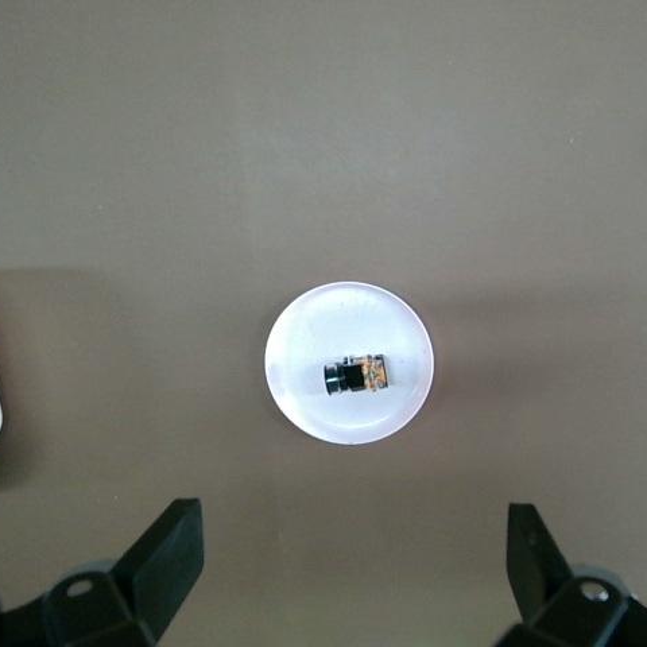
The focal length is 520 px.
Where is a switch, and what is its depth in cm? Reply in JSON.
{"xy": [355, 376], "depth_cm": 56.0}
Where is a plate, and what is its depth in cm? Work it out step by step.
Position in the image: (314, 334)
Opposite edges: (264, 363), (434, 363)
Size in pixels = 434 - 264 = 170 px
Actual size ≈ 18.7 cm
Depth = focal length × actual size / size in pixels = 520 × 18.7 / 170 = 57.2 cm
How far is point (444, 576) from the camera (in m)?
0.644
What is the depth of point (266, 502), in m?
0.623
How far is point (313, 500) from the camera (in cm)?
62.3
